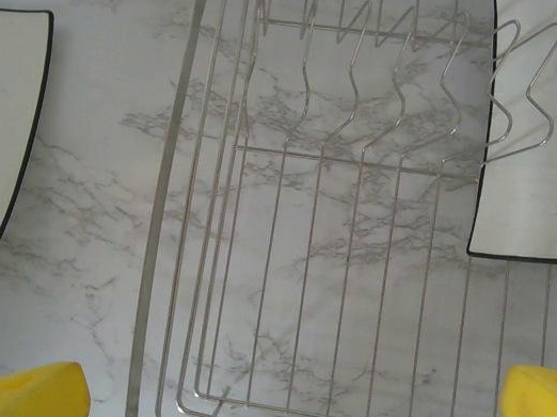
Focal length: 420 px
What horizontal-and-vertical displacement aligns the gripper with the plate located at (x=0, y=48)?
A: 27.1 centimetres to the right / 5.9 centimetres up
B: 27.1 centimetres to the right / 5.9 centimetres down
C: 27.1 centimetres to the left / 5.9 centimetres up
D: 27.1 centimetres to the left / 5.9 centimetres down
C
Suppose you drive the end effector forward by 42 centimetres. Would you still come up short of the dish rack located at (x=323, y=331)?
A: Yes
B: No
B
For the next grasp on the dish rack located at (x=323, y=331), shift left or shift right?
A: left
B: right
B
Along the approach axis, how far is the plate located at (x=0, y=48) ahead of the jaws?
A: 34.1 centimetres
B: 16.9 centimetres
A
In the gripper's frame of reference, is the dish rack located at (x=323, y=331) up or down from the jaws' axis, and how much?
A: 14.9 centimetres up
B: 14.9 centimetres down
B
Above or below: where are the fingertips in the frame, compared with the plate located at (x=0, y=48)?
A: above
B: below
B
